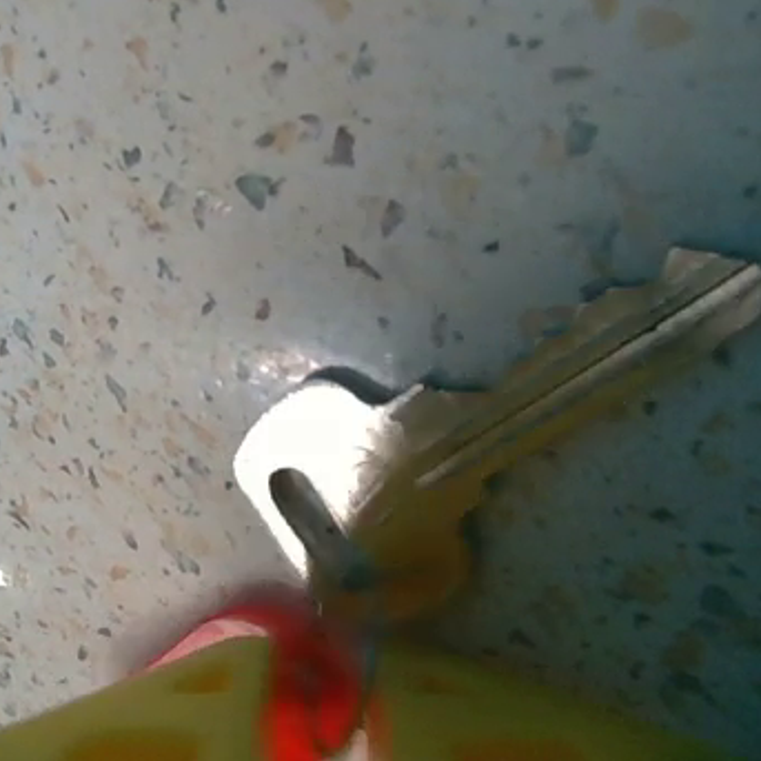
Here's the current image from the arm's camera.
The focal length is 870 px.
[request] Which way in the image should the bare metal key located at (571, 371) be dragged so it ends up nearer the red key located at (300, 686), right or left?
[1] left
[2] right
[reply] [1] left
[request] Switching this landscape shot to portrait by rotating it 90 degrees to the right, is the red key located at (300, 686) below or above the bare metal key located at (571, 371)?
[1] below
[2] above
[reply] [2] above
